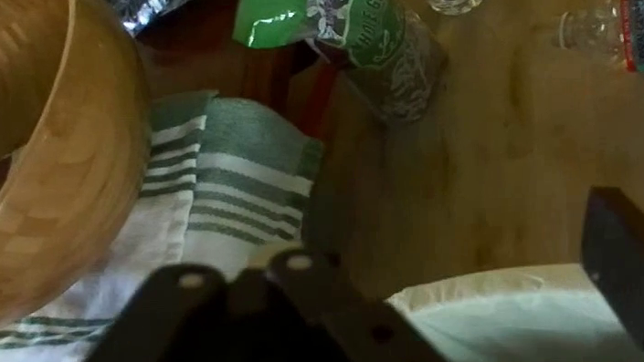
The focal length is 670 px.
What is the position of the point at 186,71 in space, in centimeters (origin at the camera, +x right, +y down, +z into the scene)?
(-11.9, -9.7, 58.9)

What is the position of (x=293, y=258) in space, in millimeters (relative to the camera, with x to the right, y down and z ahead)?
(-5, 14, 125)

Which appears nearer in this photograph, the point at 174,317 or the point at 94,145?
the point at 174,317

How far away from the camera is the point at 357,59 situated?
513 mm

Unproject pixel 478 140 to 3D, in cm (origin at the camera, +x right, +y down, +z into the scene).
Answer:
(13.0, -3.4, 55.3)

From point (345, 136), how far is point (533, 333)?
1.248 feet

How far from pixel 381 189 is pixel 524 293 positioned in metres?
0.330

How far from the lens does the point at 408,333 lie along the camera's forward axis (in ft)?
0.317

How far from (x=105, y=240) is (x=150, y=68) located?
0.241m

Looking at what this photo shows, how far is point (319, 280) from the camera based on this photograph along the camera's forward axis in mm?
119

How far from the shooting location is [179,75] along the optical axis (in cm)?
59.5

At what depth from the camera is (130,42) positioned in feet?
1.491

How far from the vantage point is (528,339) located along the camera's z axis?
289 mm

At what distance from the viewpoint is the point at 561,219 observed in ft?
1.602

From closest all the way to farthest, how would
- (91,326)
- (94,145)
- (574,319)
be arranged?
(574,319)
(94,145)
(91,326)

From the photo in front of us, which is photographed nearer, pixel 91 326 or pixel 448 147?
pixel 91 326

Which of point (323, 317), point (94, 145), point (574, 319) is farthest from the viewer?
point (94, 145)

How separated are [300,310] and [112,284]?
40.5cm

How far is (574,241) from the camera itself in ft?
1.563

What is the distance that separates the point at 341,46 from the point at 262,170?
4.34 inches

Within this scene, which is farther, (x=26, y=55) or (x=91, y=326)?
(x=26, y=55)

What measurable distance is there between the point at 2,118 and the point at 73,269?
0.212m

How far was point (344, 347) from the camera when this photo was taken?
9.3 centimetres
